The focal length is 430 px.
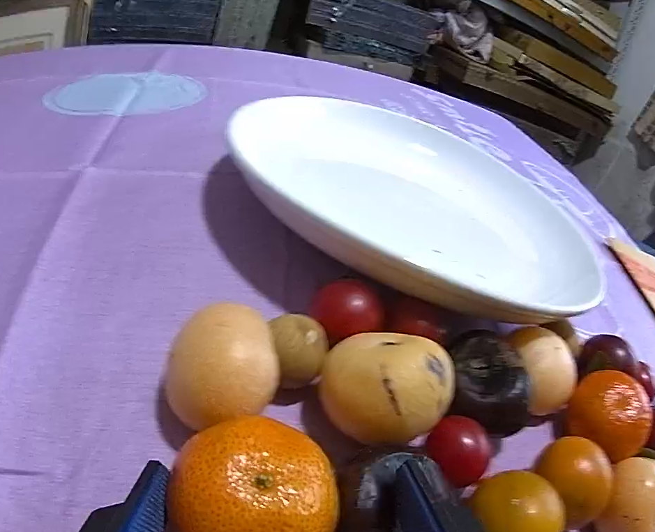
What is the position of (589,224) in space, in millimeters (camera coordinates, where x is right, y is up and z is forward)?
(318, 67, 455)

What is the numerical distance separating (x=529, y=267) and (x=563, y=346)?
10.6 centimetres

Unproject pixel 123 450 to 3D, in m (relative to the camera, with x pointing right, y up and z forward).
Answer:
(-0.068, -0.059, 0.121)

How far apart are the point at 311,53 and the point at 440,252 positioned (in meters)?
1.246

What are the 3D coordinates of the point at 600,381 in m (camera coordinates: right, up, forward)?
(0.132, -0.047, 0.170)

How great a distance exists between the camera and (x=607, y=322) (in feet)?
0.944

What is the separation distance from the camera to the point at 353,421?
0.430 feet

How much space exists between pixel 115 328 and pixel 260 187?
9.0 centimetres

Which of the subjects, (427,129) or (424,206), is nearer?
(424,206)

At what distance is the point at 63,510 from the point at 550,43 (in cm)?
182.7

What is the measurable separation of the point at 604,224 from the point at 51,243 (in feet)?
1.930

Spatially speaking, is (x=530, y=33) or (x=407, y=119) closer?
(x=407, y=119)

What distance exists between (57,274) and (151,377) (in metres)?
0.077

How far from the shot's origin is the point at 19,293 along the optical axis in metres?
0.157

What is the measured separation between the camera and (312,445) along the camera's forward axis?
0.354ft

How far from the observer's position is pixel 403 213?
0.277 meters

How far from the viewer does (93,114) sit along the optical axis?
0.323 m

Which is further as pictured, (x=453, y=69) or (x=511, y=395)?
(x=453, y=69)

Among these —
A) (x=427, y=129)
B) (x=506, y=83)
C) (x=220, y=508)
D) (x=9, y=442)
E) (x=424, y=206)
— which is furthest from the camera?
(x=506, y=83)

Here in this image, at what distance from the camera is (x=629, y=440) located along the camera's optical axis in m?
0.151

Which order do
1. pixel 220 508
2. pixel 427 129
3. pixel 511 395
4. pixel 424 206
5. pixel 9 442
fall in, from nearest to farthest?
pixel 220 508 < pixel 9 442 < pixel 511 395 < pixel 424 206 < pixel 427 129

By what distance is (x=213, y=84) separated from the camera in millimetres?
437

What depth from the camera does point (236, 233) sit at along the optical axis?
227 mm
